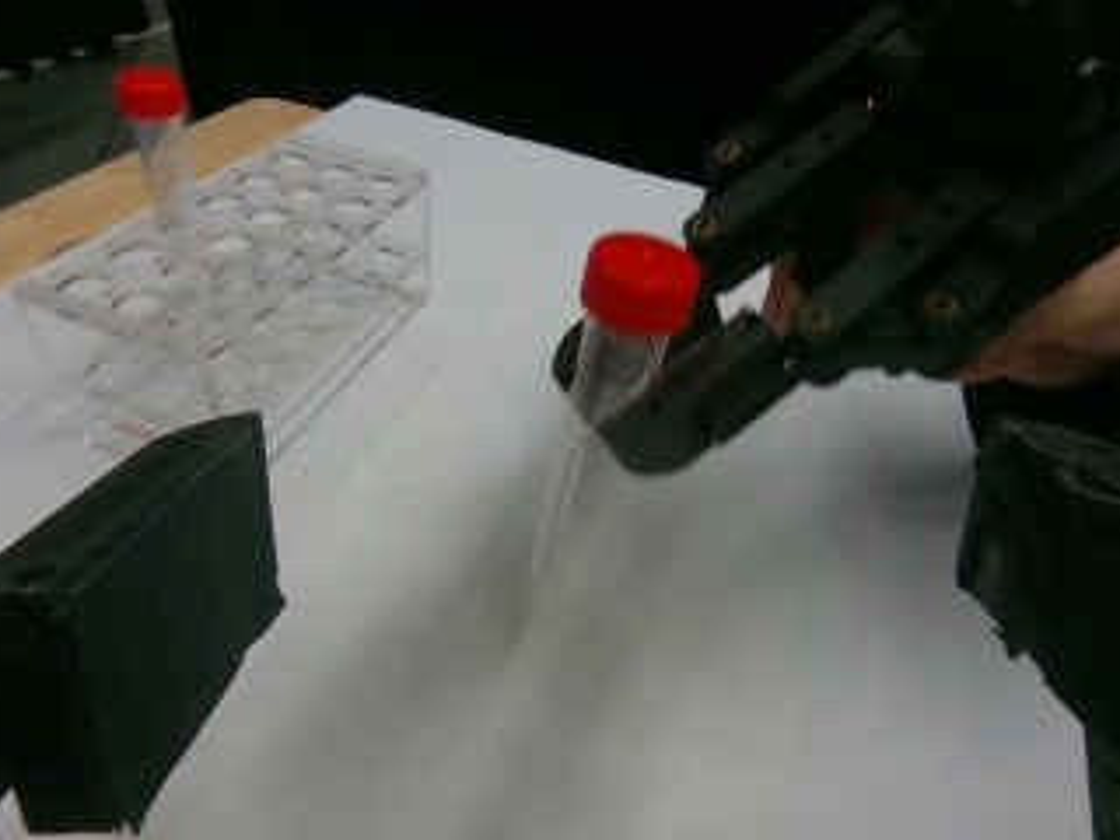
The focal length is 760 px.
How wide do my fingers need to spread to hold the red cap located at x=642, y=278?
Answer:
0.8 inches
